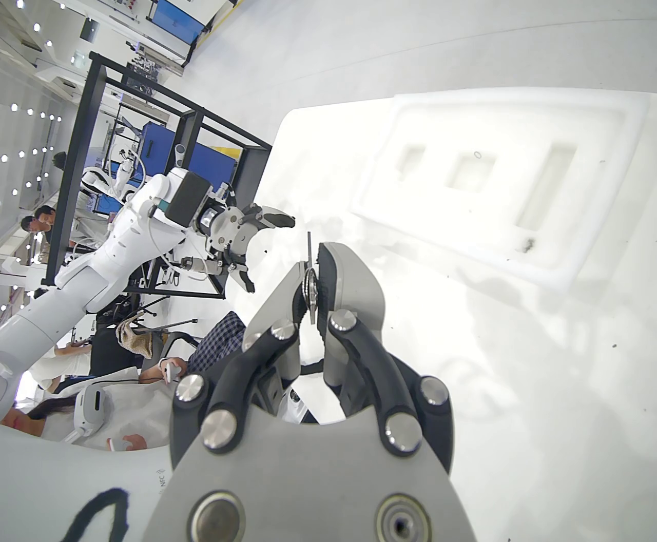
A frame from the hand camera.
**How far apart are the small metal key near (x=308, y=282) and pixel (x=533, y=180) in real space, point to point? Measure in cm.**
Close to 29.7 cm.

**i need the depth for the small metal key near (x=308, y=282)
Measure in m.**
It's 0.113 m away.

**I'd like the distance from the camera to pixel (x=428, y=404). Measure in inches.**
About 2.6 in.

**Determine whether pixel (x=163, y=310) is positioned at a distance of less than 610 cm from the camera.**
Yes

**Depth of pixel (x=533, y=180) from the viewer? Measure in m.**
Estimated at 0.254 m.

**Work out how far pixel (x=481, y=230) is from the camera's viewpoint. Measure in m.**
About 0.282 m.

